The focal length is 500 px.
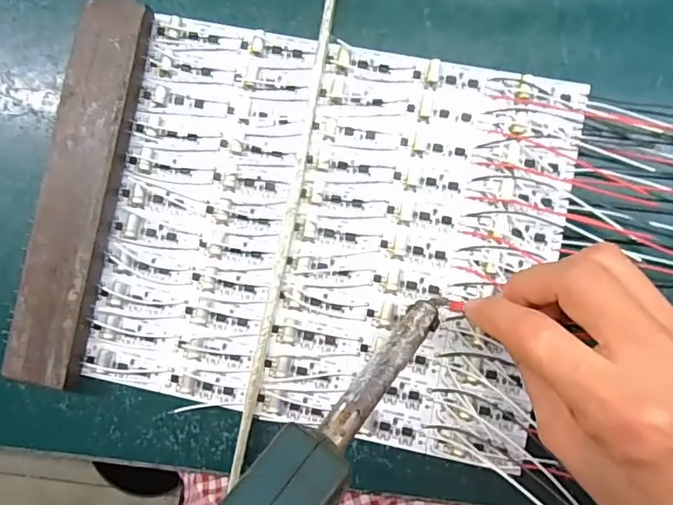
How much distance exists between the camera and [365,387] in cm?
19.5

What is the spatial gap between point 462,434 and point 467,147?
143 millimetres

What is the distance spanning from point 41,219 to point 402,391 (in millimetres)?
201

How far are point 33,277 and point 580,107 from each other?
0.945 ft

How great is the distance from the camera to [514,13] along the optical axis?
0.265 m

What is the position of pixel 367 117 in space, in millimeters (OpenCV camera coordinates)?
(16, -70, 261)

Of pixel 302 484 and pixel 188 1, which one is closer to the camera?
pixel 302 484

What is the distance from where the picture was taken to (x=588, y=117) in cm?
26.2

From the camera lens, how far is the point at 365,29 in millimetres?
262

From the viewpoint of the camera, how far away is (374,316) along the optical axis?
25.9 centimetres

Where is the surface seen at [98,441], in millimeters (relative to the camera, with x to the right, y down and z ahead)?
(-125, 99, 258)

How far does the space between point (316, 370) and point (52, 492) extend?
100.7 cm

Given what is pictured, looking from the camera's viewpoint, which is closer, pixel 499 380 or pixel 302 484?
pixel 302 484

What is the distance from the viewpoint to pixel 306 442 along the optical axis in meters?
0.170

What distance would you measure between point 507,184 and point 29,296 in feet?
0.803

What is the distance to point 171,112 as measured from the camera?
0.841 feet

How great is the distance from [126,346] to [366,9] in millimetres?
218

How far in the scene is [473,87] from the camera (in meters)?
0.261

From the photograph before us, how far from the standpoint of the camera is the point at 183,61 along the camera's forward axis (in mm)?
257

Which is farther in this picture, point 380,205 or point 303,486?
point 380,205

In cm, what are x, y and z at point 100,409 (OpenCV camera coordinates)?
(-12.5, 8.3, 25.8)
